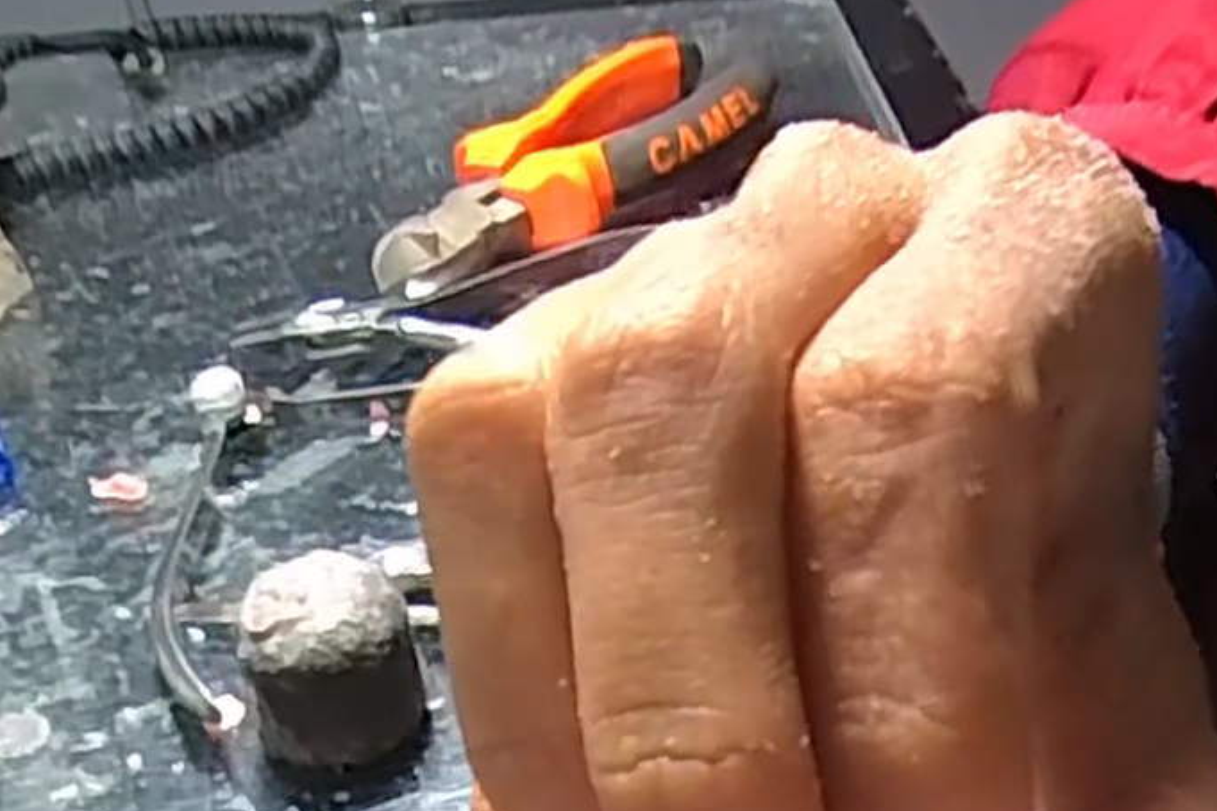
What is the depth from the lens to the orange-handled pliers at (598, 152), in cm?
41.3
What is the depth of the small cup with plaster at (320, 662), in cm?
25.3
